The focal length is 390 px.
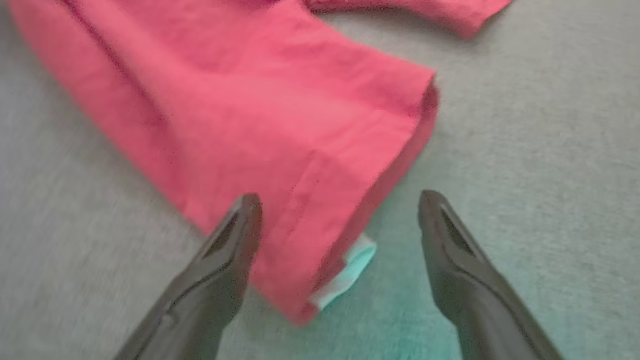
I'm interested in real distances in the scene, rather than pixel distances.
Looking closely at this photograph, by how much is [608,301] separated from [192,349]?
134 mm

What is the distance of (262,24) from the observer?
0.575 feet

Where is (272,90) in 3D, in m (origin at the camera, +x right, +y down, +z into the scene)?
(-0.018, -0.034, 0.148)

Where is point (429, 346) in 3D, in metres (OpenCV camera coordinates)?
(0.033, 0.051, 0.119)

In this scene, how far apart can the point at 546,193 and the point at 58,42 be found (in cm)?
19.4

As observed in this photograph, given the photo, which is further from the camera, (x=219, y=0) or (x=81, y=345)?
(x=219, y=0)

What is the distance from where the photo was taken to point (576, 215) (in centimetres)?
14.5

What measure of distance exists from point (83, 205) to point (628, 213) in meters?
0.20

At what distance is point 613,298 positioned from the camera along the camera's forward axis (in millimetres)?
128

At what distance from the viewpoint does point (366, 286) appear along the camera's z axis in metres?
0.13

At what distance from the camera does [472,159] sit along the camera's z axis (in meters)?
0.16

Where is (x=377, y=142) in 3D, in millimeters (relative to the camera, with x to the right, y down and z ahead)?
(19, -12, 129)

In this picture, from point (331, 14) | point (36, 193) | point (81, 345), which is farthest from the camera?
point (331, 14)

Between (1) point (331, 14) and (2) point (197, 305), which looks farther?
(1) point (331, 14)

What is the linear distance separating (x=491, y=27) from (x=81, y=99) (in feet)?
0.67

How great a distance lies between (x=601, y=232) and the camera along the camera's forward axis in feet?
0.46

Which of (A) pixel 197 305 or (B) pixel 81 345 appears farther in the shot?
(B) pixel 81 345

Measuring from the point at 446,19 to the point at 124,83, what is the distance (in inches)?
5.94

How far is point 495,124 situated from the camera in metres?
0.17

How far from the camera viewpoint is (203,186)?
0.431 ft

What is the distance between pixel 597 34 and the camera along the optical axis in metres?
0.23

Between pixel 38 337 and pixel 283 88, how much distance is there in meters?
0.11

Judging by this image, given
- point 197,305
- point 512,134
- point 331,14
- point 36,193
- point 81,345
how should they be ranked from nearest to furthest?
point 197,305, point 81,345, point 36,193, point 512,134, point 331,14
